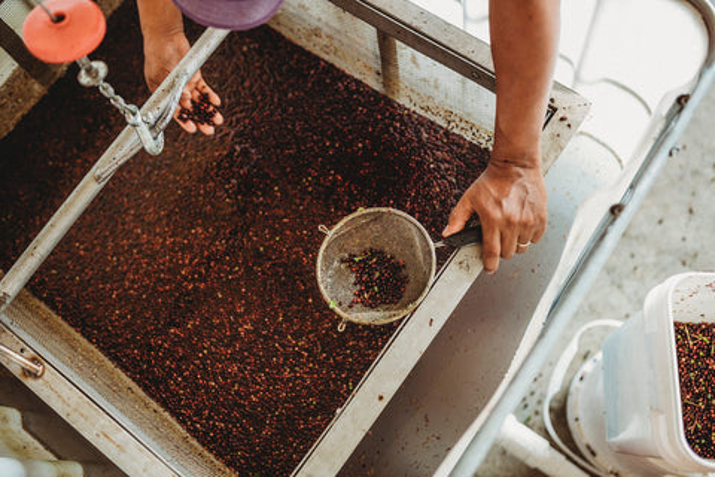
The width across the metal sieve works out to 13.8 cm.
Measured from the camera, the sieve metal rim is 76.0 cm away.
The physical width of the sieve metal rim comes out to 14.4 cm.
